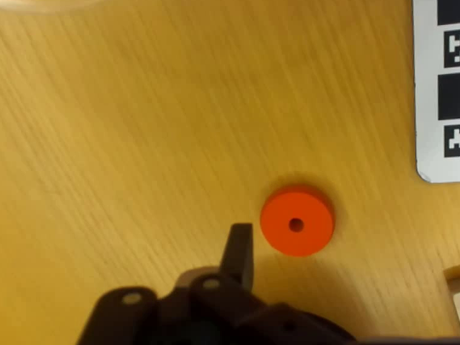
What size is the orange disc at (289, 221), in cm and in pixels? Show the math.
Physical size ≈ 3.6 cm
Edges: (260, 221), (334, 221)
Size in pixels = 334 - 260 = 74 px
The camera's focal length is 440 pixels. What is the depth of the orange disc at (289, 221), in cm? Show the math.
Distance from the camera = focal length · physical size / size in pixels = 440 · 3.6 / 74 = 21.4 cm
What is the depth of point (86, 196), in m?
0.235
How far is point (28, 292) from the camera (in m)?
0.261
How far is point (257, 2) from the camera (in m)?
0.194
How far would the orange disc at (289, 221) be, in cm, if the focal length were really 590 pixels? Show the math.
Distance from the camera = focal length · physical size / size in pixels = 590 · 3.6 / 74 = 28.7 cm
